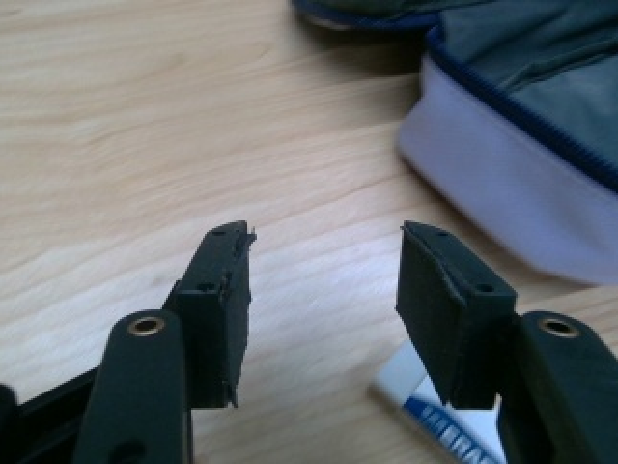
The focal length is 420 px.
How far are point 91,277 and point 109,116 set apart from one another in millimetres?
75

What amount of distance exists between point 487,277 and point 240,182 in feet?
0.342

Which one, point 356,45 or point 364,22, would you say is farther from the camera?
point 356,45

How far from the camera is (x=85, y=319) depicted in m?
0.124

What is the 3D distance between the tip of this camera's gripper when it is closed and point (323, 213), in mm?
42

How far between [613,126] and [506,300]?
15.6 centimetres

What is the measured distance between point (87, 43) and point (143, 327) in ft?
0.615

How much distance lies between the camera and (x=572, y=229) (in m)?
0.118

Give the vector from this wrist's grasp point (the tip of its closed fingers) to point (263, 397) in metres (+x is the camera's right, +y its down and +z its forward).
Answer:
(-0.016, 0.039, 0.003)

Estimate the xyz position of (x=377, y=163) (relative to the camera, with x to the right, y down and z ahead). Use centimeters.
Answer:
(2.7, -2.7, 16.9)

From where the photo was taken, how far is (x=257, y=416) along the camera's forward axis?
11.4cm

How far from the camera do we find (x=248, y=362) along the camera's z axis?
122 mm

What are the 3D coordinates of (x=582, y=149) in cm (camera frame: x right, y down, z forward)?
(6.9, -2.1, 11.0)

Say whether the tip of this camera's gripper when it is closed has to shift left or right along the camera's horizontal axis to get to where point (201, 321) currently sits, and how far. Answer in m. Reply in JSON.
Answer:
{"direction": "left", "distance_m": 0.021}

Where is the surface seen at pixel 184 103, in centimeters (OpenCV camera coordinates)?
(-5.4, -5.6, 17.9)

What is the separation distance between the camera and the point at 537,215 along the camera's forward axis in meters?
0.123

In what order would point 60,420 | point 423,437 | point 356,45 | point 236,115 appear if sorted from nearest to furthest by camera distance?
point 60,420 → point 423,437 → point 236,115 → point 356,45

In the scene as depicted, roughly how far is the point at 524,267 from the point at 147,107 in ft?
0.526

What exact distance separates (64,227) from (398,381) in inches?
4.70

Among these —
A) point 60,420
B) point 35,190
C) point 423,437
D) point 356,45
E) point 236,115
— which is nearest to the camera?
point 60,420

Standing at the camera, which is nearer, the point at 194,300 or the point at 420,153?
the point at 194,300

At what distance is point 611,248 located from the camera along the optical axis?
115 mm

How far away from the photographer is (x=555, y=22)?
0.192m

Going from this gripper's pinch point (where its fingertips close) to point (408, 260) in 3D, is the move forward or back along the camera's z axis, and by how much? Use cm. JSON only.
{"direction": "back", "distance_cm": 2.0}

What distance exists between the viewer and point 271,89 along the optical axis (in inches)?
7.41

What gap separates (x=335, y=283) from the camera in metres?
0.139

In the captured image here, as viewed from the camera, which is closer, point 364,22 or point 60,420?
point 60,420
